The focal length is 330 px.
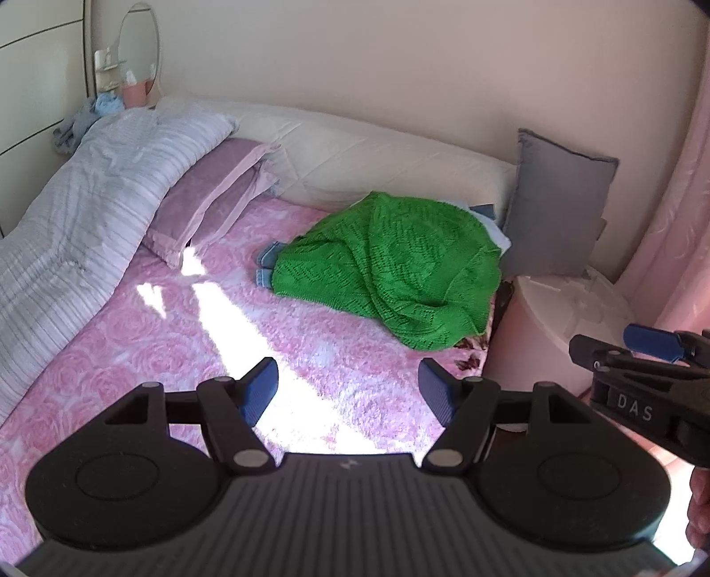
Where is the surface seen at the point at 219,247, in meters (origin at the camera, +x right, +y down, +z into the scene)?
(-0.355, -0.101, 0.870)

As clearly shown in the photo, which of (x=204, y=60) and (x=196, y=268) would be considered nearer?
(x=196, y=268)

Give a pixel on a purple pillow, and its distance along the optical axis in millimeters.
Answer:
(209,195), 795 millimeters

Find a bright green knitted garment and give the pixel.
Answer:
(391, 266)

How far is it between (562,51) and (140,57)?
1796mm

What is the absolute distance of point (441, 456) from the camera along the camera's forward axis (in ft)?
0.201

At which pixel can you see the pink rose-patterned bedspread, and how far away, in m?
[178,346], 0.631 m

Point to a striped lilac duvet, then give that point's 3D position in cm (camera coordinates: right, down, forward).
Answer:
[76, 222], at (-75.6, -17.0, 67.6)

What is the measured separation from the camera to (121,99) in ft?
3.741

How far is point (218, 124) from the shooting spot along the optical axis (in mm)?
829

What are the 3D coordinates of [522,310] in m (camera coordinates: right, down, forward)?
(0.471, 0.072, 0.802)

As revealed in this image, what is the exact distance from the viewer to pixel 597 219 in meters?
0.772

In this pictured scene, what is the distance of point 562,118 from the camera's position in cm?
72.8

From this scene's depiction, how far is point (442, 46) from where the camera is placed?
75.4cm

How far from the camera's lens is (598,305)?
0.789 metres

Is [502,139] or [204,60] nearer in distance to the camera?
[502,139]

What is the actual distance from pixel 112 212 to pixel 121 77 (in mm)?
1254

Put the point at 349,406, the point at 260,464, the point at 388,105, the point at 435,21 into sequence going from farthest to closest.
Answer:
1. the point at 388,105
2. the point at 435,21
3. the point at 349,406
4. the point at 260,464

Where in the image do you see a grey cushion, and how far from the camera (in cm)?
[559,200], 73.3 cm

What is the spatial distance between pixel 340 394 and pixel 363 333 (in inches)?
6.20

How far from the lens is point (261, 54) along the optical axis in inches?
37.69

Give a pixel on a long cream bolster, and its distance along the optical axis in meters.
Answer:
[377,156], 0.891 meters

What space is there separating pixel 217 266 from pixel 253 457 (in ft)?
2.716
